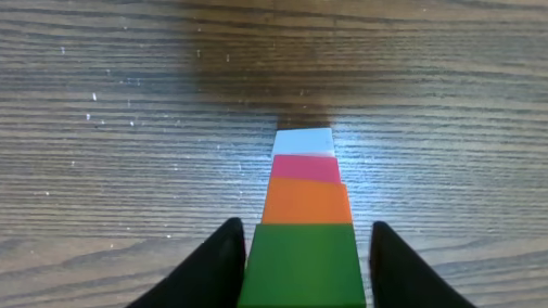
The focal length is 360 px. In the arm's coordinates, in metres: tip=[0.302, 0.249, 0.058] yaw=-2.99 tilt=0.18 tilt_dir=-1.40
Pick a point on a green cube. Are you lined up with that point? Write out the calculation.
Green cube: pixel (302, 282)
Going straight down, the gripper lands at: (310, 145)
Offset right in the picture ≈ -0.001 m
Offset up in the picture ≈ 0.007 m, ignoring height (the point only appears below the landing spot because of the viewpoint)
Picture right, in the arm's axes = (cos(yaw), sin(yaw)) = (cos(-2.99), sin(-2.99)) = (-0.989, -0.151)
Picture up, in the arm's axes = (-sin(yaw), cos(yaw)) = (0.151, -0.989)
Move = offset right × picture right + offset up × picture up = -0.001 × (-0.989, -0.151) + 0.007 × (0.151, -0.989) = (0.002, -0.007) m
Target = tip + move = (0.302, 0.249) + (0.002, -0.007) = (0.304, 0.242) m
Distance to move = √(0.002² + (-0.007)²) = 0.007 m
Lined up (within 0.02 m)? 0.007 < 0.02, so yes
